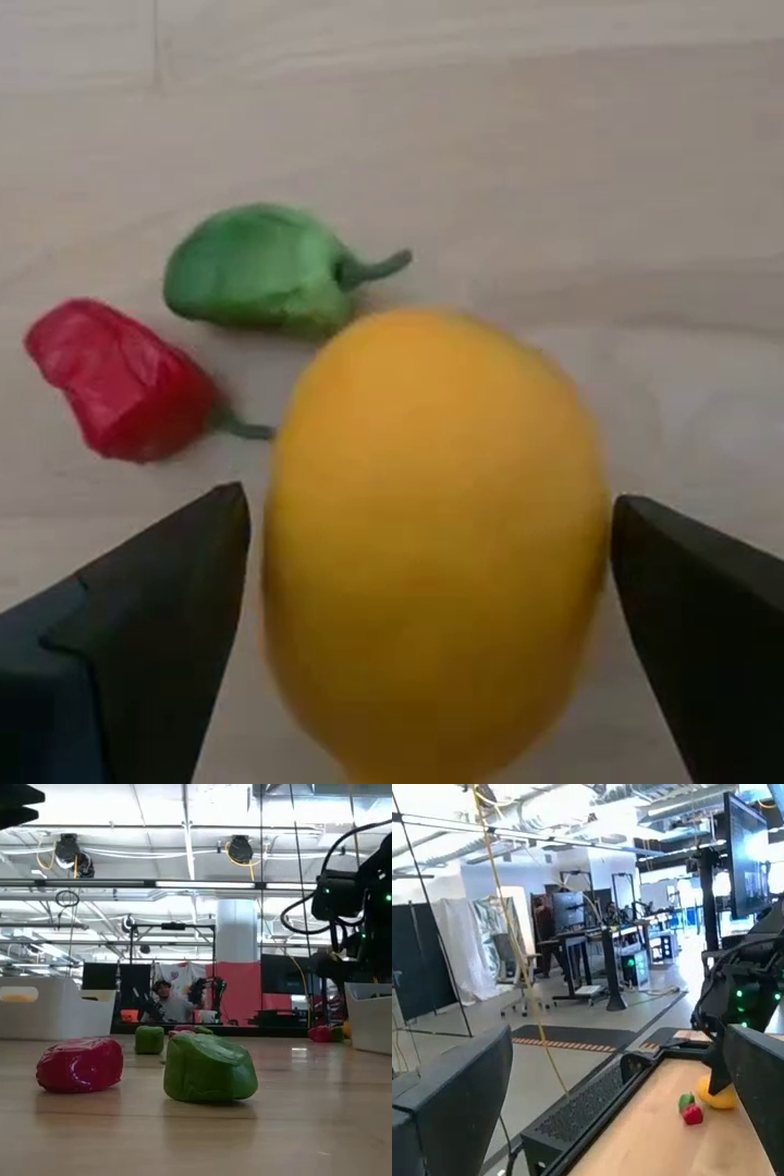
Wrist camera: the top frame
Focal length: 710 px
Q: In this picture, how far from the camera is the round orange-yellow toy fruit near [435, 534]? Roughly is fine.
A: about 9 centimetres
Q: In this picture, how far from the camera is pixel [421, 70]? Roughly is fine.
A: about 15 centimetres
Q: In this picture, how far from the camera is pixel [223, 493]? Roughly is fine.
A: about 10 centimetres
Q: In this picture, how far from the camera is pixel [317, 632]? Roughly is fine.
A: about 10 centimetres
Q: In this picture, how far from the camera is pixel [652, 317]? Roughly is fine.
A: about 15 centimetres
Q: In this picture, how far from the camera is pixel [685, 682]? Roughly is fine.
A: about 9 centimetres
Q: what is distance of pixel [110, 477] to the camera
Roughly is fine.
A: about 15 centimetres
